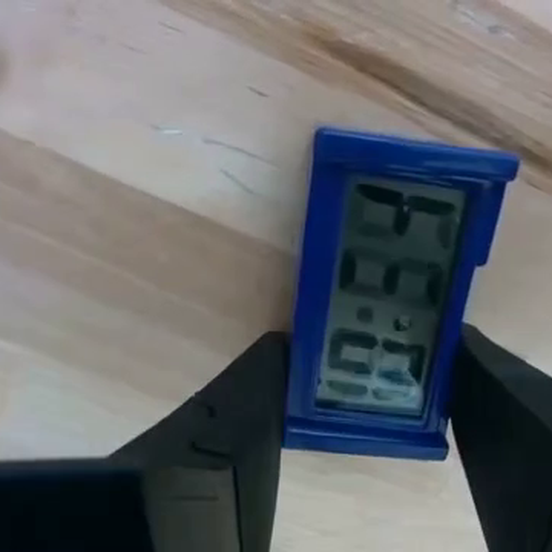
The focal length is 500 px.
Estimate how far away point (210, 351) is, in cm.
10.6
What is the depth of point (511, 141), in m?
0.093
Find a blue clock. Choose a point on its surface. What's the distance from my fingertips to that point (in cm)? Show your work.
Where the fingertips would meet: pixel (375, 358), depth ≈ 10.9 cm
Blue clock: pixel (407, 193), depth ≈ 8.9 cm
Ahead = object depth − fingertip depth = 8.9 − 10.9 = -2.0 cm
Right of the fingertips ≈ 0.4 cm
Down from the fingertips ≈ -3.3 cm
Straight-line distance = √(ahead² + right² + down²) = √((-2.0)² + 0.4² + (-3.3)²) = 3.9 cm
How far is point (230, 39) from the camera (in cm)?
8.7
